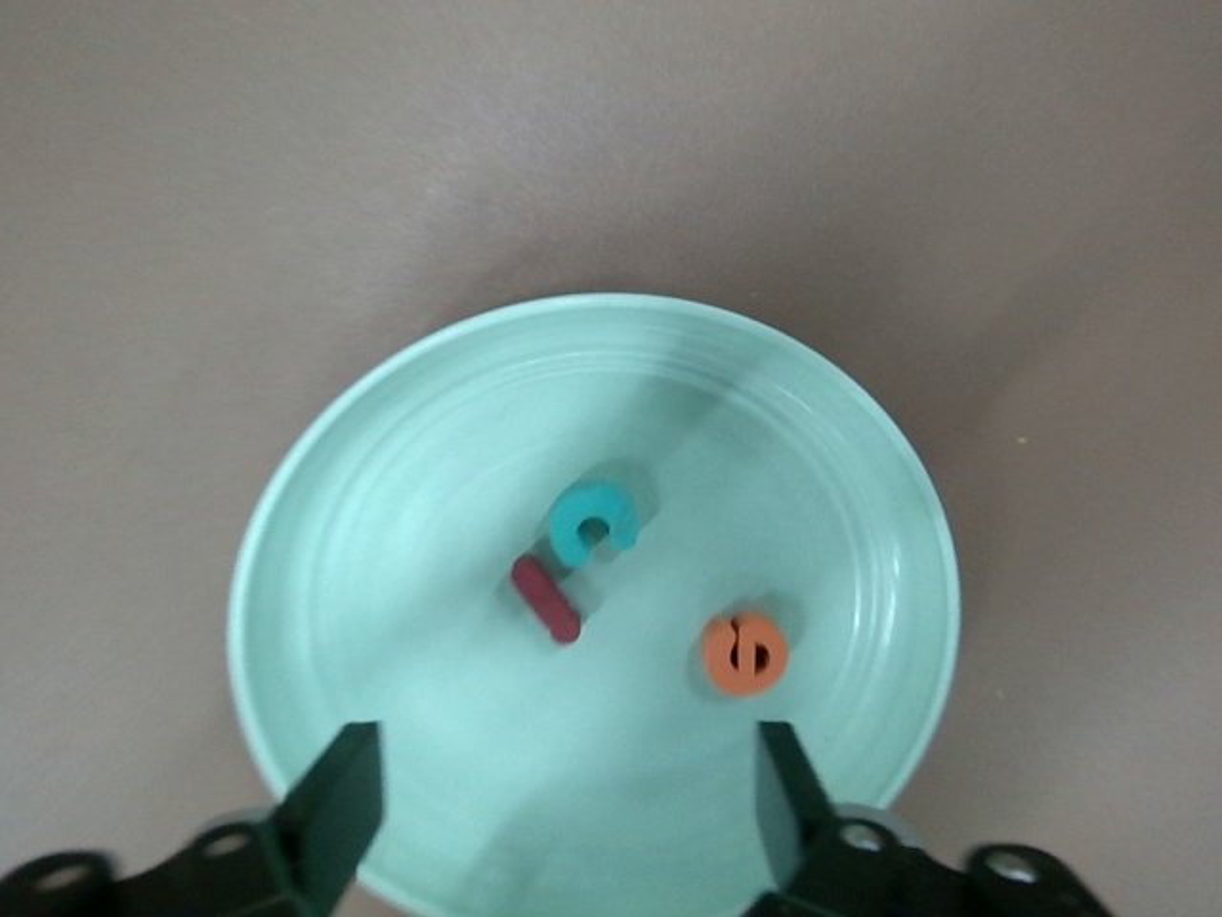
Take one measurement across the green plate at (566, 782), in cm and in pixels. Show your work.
True size: about 19.3 cm
Edges: (231, 605), (957, 605)
Apparent size = 957 - 231 = 726 px
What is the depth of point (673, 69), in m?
0.19
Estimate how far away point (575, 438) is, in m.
0.20
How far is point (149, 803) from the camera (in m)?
0.23
